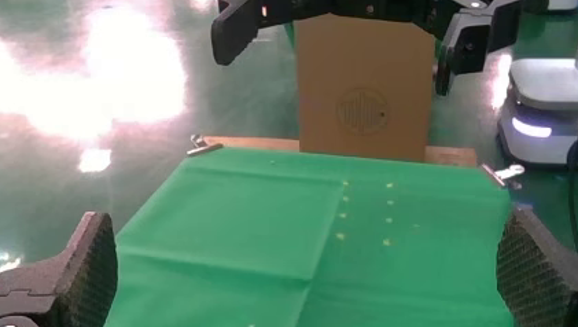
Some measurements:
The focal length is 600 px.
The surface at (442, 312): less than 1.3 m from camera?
yes
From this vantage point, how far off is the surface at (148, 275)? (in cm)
86.8 cm
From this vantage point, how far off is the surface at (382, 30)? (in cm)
181.8 cm
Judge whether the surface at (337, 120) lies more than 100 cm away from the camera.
yes
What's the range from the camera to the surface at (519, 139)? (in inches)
97.8 in
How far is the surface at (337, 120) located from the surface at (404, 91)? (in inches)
9.3 in
